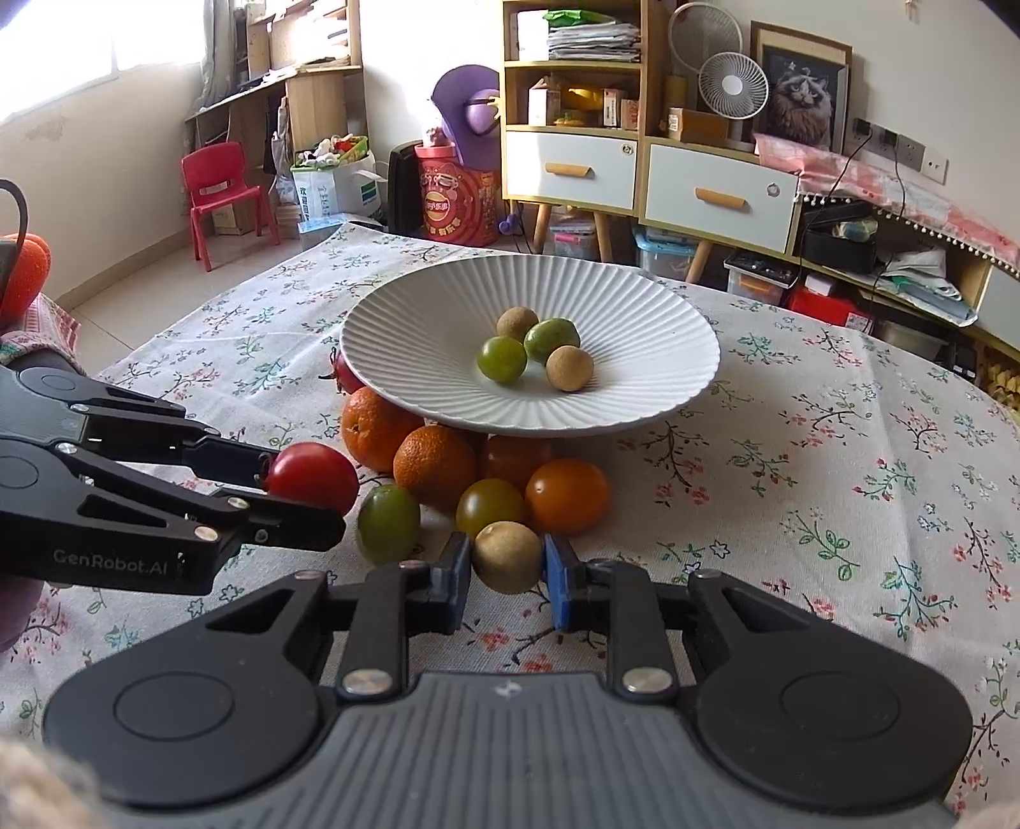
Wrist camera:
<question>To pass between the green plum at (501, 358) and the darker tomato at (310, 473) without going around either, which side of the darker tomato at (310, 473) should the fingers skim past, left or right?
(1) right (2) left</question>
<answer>(1) right</answer>
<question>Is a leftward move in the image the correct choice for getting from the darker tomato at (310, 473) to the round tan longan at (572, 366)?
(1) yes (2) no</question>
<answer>(2) no</answer>
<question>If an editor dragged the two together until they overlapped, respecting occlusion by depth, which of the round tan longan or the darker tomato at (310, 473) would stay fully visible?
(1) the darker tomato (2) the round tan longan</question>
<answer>(1) the darker tomato</answer>
